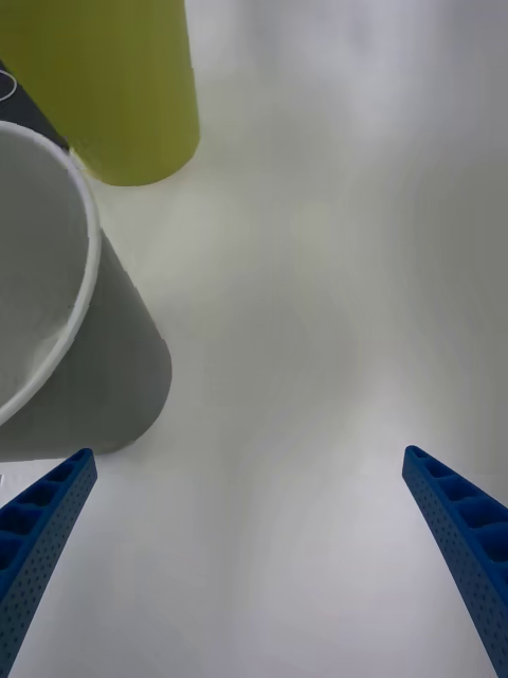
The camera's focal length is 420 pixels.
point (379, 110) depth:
514mm.
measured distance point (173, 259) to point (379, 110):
318mm.
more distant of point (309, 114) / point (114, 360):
Point (309, 114).
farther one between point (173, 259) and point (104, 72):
Point (173, 259).
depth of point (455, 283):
429mm.
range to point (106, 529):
380mm.
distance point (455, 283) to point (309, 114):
280mm.
